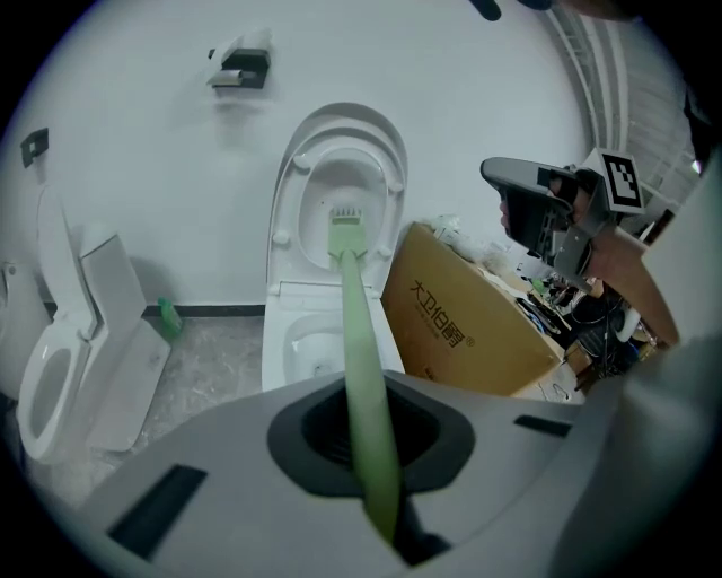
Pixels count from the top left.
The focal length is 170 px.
### Point x=266, y=347 is how far from the camera?
35.1 cm

### the depth at point x=209, y=338?
66.1 cm

### Estimate depth: point x=407, y=365.
76.7 cm

